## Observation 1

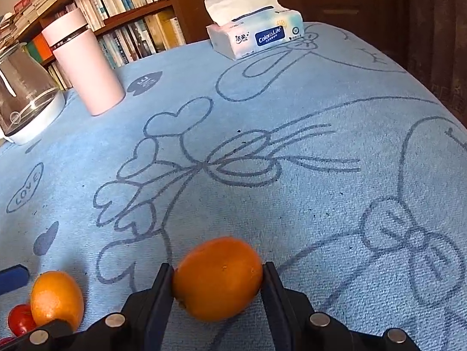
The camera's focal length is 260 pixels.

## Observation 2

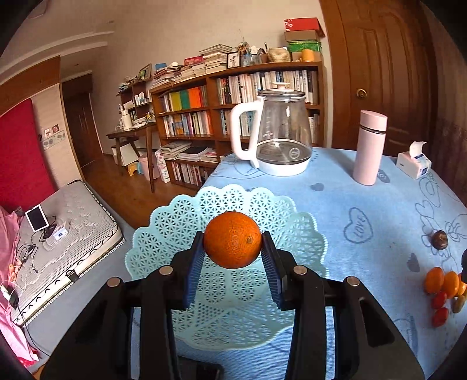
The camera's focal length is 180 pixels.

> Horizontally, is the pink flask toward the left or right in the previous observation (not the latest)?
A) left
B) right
A) left
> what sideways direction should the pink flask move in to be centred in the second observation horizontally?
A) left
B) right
A) left
